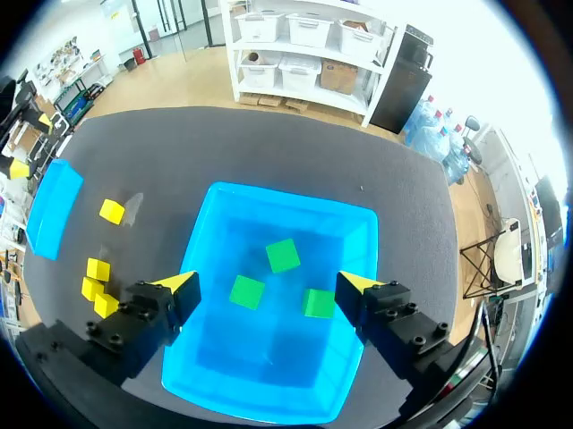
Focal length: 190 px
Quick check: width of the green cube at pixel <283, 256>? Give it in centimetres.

2.9 centimetres.

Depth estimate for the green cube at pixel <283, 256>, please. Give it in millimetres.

186 millimetres.

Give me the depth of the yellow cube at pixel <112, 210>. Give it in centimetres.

21.7 centimetres.

